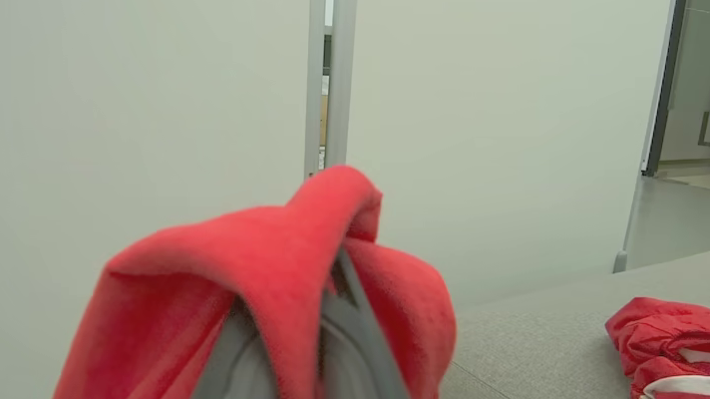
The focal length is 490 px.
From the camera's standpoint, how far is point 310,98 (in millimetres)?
827

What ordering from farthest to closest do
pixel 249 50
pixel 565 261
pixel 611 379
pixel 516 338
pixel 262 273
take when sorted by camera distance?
pixel 565 261 → pixel 249 50 → pixel 516 338 → pixel 611 379 → pixel 262 273

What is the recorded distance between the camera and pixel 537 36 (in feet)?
3.603

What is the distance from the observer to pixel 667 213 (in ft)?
10.613

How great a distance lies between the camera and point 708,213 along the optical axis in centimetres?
328.1

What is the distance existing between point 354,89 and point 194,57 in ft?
0.942

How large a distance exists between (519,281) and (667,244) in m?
1.814

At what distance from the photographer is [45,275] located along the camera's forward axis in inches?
25.28

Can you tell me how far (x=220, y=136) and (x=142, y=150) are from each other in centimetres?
12.4

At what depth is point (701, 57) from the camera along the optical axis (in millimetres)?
4562

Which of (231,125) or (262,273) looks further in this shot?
(231,125)

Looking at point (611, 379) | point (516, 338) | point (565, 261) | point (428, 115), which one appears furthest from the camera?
point (565, 261)

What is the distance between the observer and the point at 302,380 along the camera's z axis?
0.232 feet

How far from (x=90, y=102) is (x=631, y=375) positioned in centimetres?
72.5

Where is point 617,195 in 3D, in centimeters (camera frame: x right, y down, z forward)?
(69.4, -1.2, 140.5)

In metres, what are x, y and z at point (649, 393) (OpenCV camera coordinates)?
(0.274, 0.182, 0.488)

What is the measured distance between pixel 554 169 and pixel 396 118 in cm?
49.7

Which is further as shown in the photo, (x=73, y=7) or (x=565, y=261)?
(x=565, y=261)

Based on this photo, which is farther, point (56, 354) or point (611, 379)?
point (56, 354)

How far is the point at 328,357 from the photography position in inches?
2.98

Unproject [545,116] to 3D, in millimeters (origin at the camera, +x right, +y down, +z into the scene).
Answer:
(425, -188, 1170)

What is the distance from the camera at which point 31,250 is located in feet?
2.051

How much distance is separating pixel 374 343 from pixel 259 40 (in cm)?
74.7
